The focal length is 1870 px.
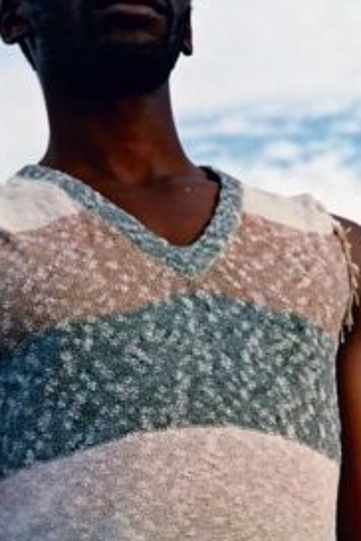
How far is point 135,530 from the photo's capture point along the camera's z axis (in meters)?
3.27

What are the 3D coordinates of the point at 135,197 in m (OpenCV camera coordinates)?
(-0.09, -0.15, 3.87)

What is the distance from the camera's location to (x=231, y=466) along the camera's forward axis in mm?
3355

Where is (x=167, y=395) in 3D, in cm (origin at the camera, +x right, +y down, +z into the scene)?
(-2, 23, 339)

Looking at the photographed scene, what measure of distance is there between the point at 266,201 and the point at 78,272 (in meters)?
0.56

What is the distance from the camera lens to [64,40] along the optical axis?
13.2 ft

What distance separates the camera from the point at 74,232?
11.9ft

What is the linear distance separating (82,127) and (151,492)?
1027 millimetres

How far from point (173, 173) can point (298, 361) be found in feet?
2.05

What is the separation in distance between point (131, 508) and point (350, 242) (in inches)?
36.1

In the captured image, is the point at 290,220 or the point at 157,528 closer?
the point at 157,528

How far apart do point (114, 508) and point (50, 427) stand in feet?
0.70

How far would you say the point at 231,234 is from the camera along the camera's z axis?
146 inches

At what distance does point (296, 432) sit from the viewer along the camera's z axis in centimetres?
349

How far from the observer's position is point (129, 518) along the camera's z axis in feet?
10.8

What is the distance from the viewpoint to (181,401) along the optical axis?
133 inches

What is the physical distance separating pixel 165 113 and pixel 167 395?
2.94 ft

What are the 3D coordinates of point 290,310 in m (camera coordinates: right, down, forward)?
(0.21, 0.08, 3.64)

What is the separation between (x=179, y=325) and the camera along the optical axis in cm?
347
